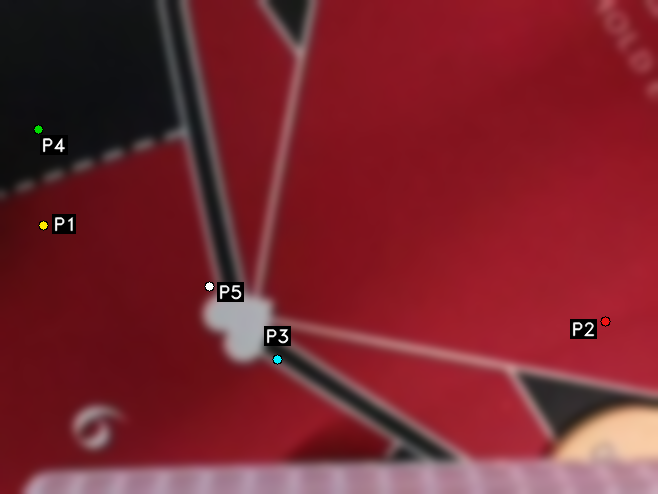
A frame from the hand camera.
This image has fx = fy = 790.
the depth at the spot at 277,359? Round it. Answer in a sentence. The spot at 277,359 sits about 18cm away.
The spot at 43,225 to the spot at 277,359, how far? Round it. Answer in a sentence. I get 6cm.
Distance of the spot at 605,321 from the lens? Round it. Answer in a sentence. The camera is 18cm from the spot at 605,321.
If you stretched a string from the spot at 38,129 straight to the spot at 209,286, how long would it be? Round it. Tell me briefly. Approximately 6cm.
